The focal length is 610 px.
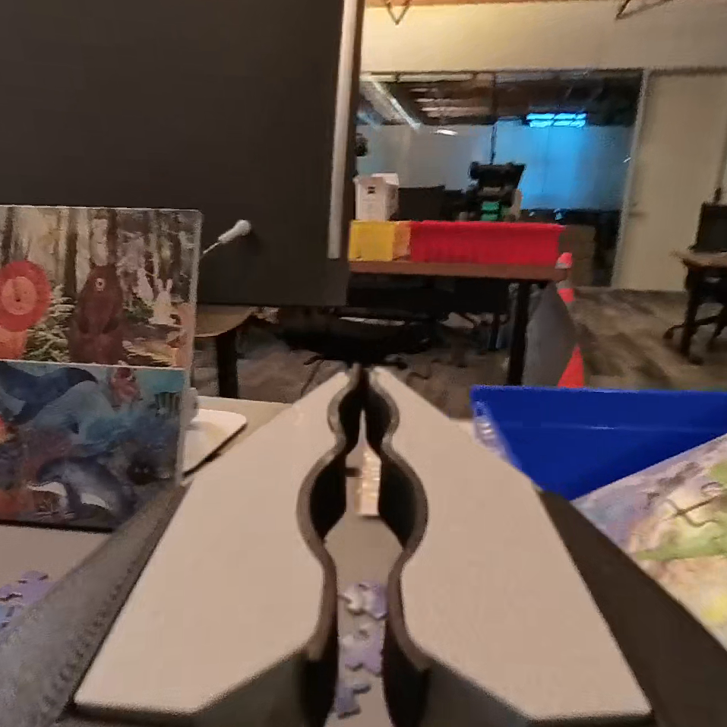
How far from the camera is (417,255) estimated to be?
6.082ft

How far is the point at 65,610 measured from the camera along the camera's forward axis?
0.07 metres

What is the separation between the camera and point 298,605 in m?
0.07

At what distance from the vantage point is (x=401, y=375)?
3.35 metres

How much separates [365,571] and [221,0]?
1.393 feet

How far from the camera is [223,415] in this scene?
632mm

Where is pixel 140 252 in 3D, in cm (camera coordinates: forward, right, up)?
(42.9, -15.3, 7.1)

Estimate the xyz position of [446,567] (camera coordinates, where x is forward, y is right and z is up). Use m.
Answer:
(0.078, 0.011, -0.028)

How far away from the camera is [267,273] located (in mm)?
450

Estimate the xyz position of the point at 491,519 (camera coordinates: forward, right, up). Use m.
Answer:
(0.087, 0.018, -0.023)

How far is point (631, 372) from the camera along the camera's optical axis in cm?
372.3

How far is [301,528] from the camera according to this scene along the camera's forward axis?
0.09 meters

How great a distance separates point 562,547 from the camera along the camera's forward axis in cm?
8.2
